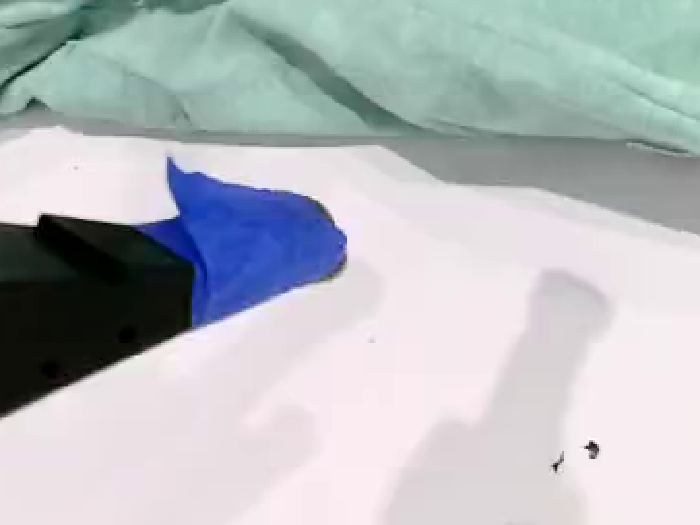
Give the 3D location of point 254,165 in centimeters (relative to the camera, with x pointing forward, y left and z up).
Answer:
(22.9, 2.8, 2.9)

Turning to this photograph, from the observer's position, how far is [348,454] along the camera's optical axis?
192mm

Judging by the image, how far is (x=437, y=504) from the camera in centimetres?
18.2

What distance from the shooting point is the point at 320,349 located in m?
0.202

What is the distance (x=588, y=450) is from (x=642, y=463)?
0.012m

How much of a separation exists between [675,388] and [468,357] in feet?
0.160

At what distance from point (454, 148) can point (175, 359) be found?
9.7 cm

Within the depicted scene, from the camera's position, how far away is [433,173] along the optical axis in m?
0.209

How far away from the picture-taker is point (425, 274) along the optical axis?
20.0 cm

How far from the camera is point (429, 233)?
0.203 m

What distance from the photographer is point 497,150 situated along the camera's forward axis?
0.204m

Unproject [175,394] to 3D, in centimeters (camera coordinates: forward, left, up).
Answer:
(21.1, 4.8, -3.7)

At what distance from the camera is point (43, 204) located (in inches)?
9.83

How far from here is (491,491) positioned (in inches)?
7.04

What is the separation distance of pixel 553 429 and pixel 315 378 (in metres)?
0.062

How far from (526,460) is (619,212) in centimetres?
6.5

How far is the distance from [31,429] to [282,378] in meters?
0.080

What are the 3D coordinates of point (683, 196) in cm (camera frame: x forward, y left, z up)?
(18.5, -8.1, 1.6)
